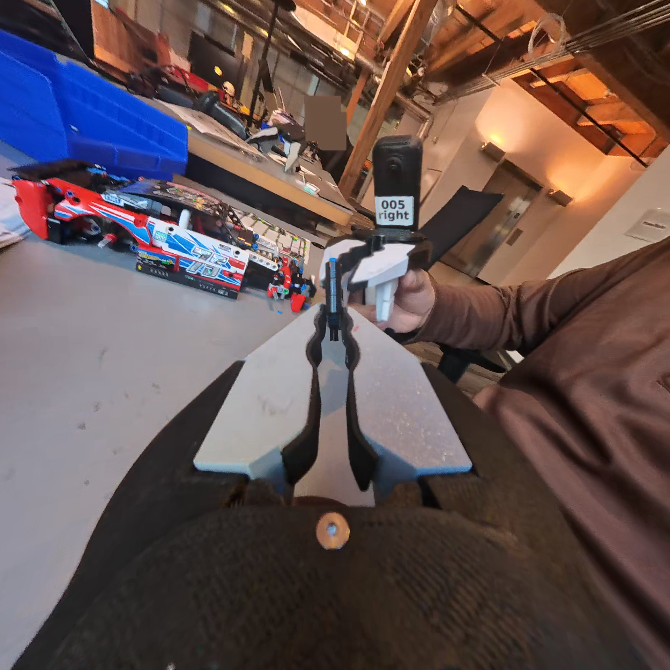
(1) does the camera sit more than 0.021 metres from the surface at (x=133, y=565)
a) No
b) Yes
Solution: b
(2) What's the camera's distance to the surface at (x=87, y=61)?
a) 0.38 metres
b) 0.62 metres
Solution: b
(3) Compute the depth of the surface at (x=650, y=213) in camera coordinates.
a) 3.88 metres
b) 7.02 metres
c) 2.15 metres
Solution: c
